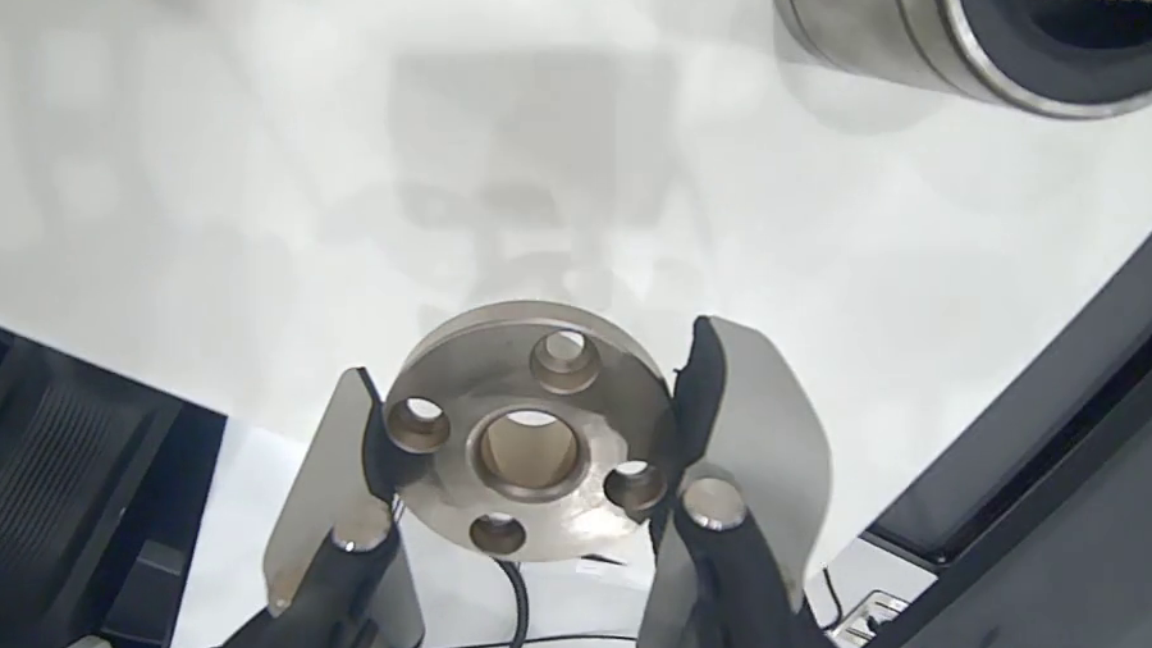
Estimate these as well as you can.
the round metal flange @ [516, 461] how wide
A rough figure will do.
I'd put it at 5 cm.

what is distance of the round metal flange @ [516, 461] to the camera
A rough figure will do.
About 12 cm.

